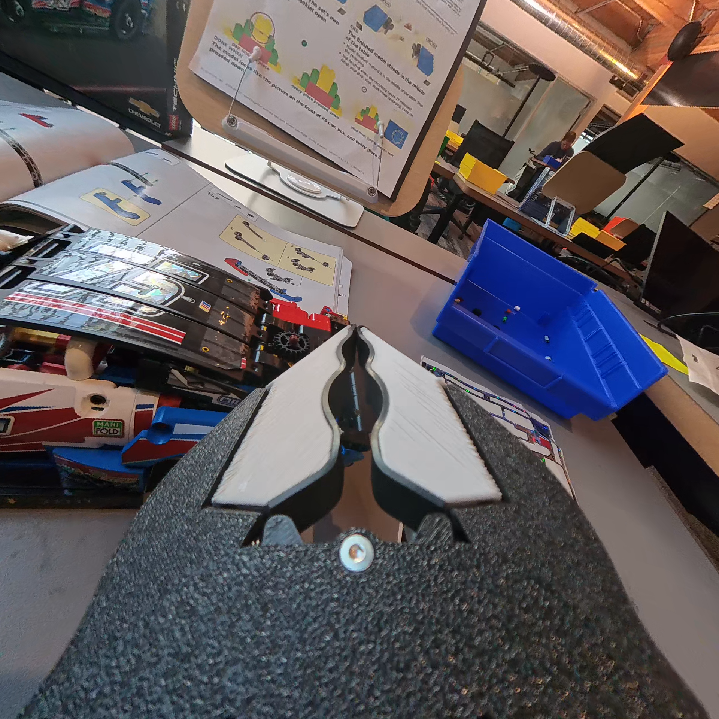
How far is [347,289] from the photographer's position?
35.2cm

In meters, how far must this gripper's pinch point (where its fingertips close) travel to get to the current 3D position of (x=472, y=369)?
0.23

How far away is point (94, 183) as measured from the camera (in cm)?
24.1

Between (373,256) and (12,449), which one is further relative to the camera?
(373,256)

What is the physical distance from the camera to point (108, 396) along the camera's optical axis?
118 millimetres

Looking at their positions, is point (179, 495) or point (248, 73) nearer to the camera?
point (179, 495)

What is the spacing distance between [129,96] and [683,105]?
7.22 meters

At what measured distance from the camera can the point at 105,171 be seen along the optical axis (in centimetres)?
26.1

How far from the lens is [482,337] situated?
1.056 ft

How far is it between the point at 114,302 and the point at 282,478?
109 millimetres

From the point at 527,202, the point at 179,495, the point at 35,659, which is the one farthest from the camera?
the point at 527,202

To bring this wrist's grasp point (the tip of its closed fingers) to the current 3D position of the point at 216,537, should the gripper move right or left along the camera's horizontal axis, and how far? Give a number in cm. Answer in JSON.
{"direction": "left", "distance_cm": 2.7}

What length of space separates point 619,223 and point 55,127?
5.19 m

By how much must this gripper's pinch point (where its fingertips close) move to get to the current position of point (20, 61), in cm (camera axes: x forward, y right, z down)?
(26.5, -47.0, -39.9)

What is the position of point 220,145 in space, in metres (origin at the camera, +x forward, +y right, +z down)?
(0.521, -0.240, -0.370)

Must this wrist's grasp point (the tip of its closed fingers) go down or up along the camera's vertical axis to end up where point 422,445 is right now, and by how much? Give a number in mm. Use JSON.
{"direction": "down", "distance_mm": 36}

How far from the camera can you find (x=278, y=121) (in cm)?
38.9

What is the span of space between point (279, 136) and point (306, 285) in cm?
23.0

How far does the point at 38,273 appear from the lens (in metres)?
0.12

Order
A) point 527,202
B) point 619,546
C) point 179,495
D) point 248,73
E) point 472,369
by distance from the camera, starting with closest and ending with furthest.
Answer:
point 179,495 → point 619,546 → point 472,369 → point 248,73 → point 527,202

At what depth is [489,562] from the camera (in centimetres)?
5.1

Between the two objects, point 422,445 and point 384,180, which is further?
point 384,180

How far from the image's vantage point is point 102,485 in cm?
12.7

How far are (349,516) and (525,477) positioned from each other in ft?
0.42

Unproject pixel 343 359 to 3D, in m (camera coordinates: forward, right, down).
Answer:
(0.109, -0.006, 0.000)

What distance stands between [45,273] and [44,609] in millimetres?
124

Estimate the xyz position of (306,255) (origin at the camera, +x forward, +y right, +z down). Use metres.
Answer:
(0.367, -0.064, -0.126)
